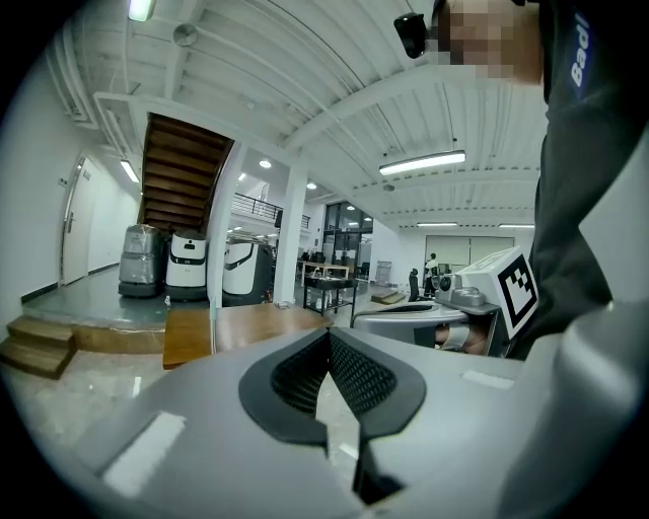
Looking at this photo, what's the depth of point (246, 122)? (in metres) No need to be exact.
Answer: The camera is 1.4 metres from point (246, 122).
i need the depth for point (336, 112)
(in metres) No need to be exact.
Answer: 1.3 metres or so.
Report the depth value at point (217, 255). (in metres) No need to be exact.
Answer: Close to 1.6 metres.
